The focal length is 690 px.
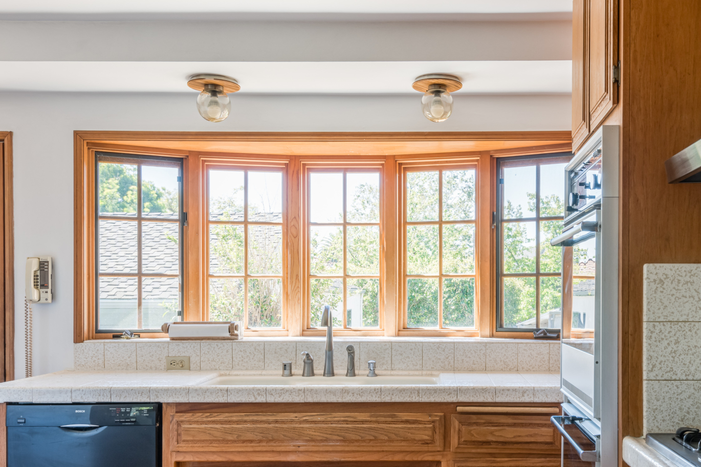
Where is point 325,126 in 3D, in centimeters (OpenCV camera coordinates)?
(-10, -52, 351)

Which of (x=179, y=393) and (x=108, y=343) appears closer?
(x=179, y=393)

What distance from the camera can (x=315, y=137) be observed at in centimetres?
351

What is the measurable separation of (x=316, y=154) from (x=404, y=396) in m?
1.52

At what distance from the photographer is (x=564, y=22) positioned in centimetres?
292

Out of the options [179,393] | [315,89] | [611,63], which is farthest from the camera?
[315,89]

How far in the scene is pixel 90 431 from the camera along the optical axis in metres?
2.89

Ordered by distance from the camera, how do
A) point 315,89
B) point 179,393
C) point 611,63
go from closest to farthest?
point 611,63 < point 179,393 < point 315,89

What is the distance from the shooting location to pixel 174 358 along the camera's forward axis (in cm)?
350

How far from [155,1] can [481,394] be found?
2027 mm

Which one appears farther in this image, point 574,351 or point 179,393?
point 179,393

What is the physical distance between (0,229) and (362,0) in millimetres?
2133

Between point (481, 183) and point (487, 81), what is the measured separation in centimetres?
56

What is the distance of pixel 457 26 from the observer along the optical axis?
9.72ft

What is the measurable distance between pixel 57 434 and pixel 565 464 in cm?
202

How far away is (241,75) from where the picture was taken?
3.29 m

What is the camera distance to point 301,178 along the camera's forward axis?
12.4 ft

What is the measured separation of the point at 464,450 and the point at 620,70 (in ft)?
5.25

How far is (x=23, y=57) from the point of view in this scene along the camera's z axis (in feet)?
10.5

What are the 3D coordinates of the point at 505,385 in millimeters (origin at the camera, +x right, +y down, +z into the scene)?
(635, 620, 2714)

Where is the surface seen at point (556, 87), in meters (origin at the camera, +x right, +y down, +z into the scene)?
(0.97, -0.68, 3.22)

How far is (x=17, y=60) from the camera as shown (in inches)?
127

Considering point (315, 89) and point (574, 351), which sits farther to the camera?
point (315, 89)
